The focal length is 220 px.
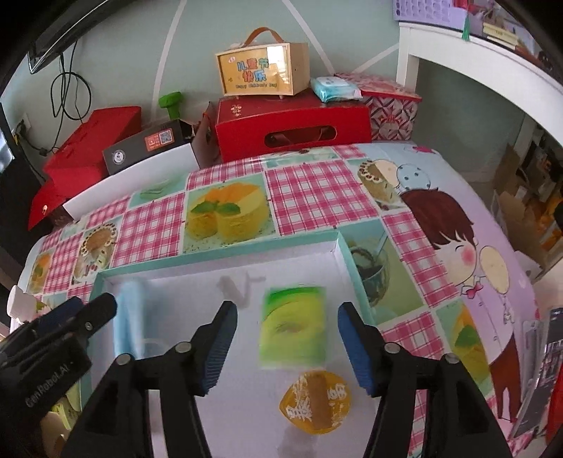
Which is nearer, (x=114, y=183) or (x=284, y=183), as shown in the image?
(x=284, y=183)

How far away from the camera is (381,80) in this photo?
0.445 m

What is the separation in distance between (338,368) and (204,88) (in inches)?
27.33

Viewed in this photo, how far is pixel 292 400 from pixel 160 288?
173 millimetres

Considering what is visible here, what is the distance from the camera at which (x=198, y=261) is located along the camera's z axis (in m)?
0.201

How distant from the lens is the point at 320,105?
0.375 meters

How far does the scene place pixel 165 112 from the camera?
1.602ft

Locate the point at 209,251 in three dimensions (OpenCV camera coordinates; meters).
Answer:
(-0.071, 0.003, 0.197)

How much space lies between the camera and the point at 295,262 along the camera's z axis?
21.0cm

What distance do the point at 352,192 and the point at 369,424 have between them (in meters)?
0.257

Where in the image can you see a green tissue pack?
(294,328)

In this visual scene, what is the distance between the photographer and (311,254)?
0.212 meters

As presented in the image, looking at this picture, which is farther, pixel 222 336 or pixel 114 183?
pixel 114 183

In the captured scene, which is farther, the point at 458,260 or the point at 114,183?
the point at 114,183

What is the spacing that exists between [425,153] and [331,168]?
0.689ft

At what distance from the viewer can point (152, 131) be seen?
0.997 ft

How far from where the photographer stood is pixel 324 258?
21.0cm

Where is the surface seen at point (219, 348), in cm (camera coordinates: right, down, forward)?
(-2.8, 4.3, 8.2)
